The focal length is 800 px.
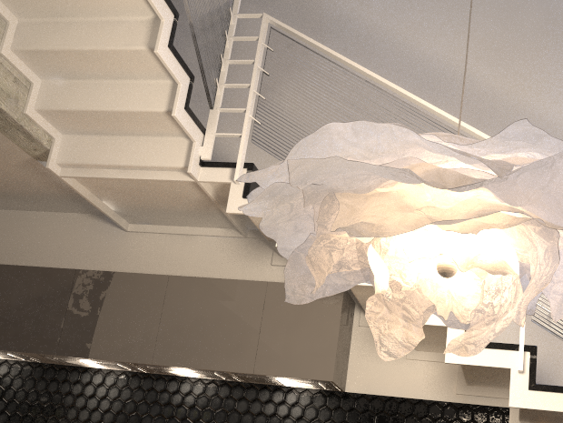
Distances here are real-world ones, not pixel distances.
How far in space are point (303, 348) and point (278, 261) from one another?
2.47 ft

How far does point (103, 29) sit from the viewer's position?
3969 mm

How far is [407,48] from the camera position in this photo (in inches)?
208

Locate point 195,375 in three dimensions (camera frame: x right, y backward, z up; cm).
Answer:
(-50, -470, -95)

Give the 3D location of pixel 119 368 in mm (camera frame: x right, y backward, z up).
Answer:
(-967, -4847, -941)

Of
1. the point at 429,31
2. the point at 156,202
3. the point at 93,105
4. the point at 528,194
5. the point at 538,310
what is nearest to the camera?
the point at 528,194

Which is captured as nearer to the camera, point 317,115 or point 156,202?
point 317,115

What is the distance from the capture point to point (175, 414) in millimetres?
4757

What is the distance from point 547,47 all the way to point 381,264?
11.7 ft

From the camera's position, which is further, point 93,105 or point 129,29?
point 93,105

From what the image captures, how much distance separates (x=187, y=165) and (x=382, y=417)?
1.75 metres

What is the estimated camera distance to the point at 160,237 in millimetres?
5245

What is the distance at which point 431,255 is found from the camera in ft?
6.40

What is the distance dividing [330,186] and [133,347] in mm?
3000

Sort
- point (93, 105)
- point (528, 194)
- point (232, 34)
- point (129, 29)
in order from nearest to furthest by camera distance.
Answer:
point (528, 194), point (129, 29), point (93, 105), point (232, 34)

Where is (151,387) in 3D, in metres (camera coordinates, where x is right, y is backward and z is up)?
(-0.78, -4.86, -1.06)

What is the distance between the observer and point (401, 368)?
178 inches

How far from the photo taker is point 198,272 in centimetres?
508

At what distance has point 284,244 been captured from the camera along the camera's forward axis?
7.63ft

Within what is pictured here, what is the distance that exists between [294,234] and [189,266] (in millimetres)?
2932

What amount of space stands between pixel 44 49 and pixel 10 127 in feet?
1.63

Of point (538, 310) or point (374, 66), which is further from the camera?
point (374, 66)

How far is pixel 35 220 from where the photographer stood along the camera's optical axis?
5.54m
